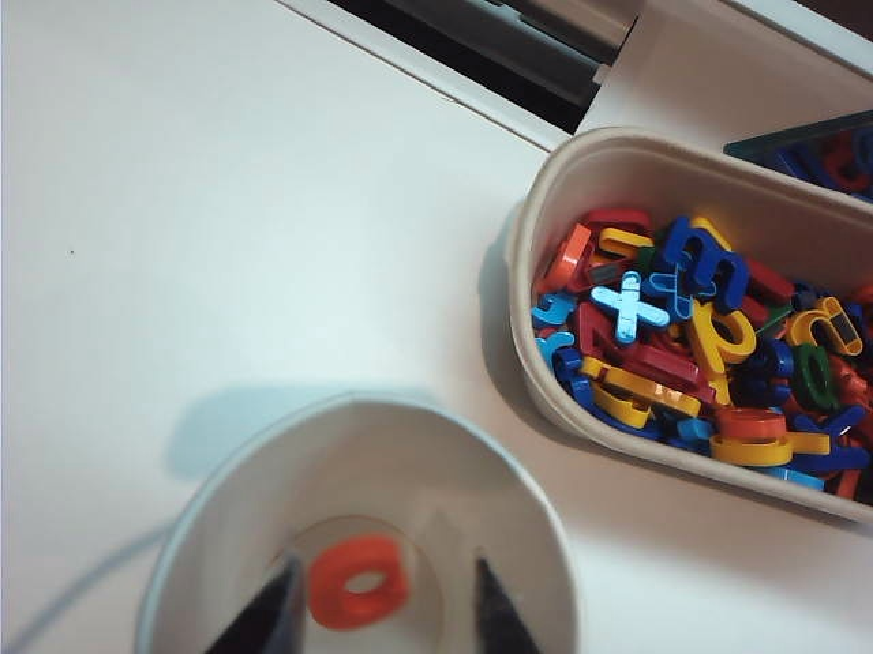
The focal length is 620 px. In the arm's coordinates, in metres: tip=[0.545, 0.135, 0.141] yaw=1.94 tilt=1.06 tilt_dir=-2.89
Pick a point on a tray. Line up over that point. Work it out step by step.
Tray: at (525, 304)
Spot straight below the gripper: (346, 608)
Error right in the image ≈ 0.041 m
Error up in the image ≈ 0.078 m
Image right, in the arm's axes = (cos(yaw), sin(yaw)) = (cos(1.94), sin(1.94)) = (-0.361, 0.933)
Image up, in the arm's axes = (-sin(yaw), cos(yaw)) = (-0.933, -0.361)
Move = error right × image right + error up × image up = 0.041 × (-0.361, 0.933) + 0.078 × (-0.933, -0.361) = (-0.088, 0.010) m
New position = tip + move = (0.545, 0.135) + (-0.088, 0.010) = (0.457, 0.145) m
Length of the move = √((-0.088)² + 0.010²) = 0.089 m
Lined up before moving (within 0.02 m)? 0.089 ≥ 0.02, so no
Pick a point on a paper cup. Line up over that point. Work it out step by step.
Paper cup: at (247, 470)
Spot straight below the gripper: (346, 608)
Error right in the image ≈ -0.025 m
Error up in the image ≈ 0.017 m
Image right, in the arm's axes = (cos(yaw), sin(yaw)) = (cos(1.94), sin(1.94)) = (-0.361, 0.933)
Image up, in the arm's axes = (-sin(yaw), cos(yaw)) = (-0.933, -0.361)
Move = error right × image right + error up × image up = -0.025 × (-0.361, 0.933) + 0.017 × (-0.933, -0.361) = (-0.007, -0.029) m
New position = tip + move = (0.545, 0.135) + (-0.007, -0.029) = (0.538, 0.106) m
Length of the move = √((-0.007)² + (-0.029)²) = 0.030 m
Lined up before moving (within 0.02 m)? 0.030 ≥ 0.02, so no
